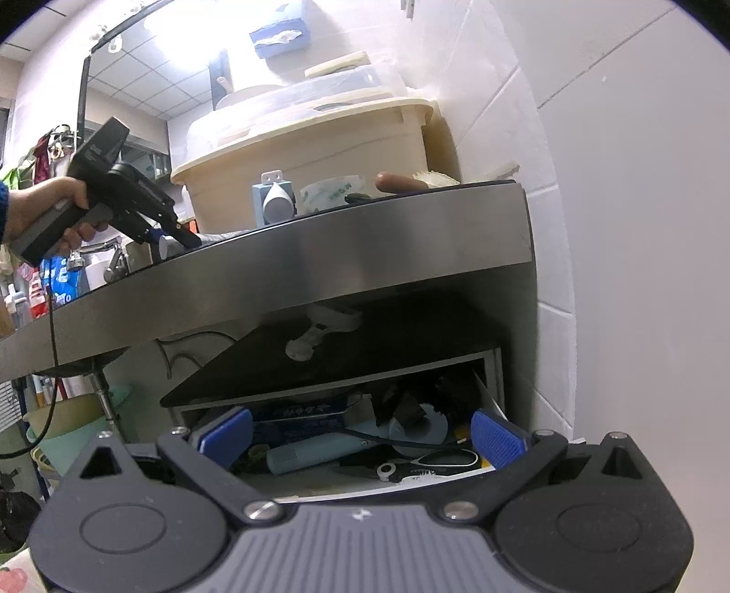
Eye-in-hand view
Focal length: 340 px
Operator: Estimate depth: pixel (534, 310). Use centimetres. Round it. Number only.
Robot: 30
Operator: i need the depth for the open drawer at pixel (488, 392)
Use centimetres. Round it. Number only.
Robot: 37
Operator: the depth at the tiled wall at pixel (639, 227)? Use centimetres. Round it. Number only.
Robot: 13
Operator: How far is pixel (306, 49) from where the picture was taken? Use centimetres. Round it. Number only.
Robot: 66
